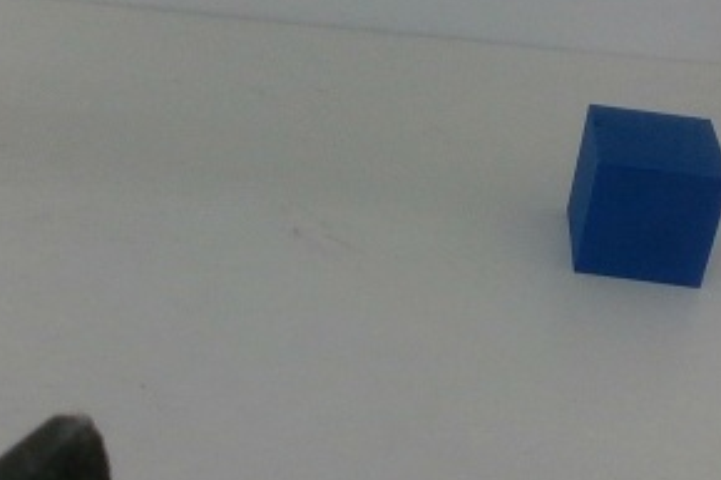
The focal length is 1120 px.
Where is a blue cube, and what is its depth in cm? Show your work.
Location: (647, 192)
Opposite edges: (638, 278), (659, 113)
Size in the image = √((659 - 638)² + (278 - 113)²) = 166 px
True size ≈ 6.9 cm
Distance = focal length · true size / size in the image = 1120 · 6.9 / 166 = 46.6 cm
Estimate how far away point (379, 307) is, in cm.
41.9
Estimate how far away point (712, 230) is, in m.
0.44
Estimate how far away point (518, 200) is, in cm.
50.2
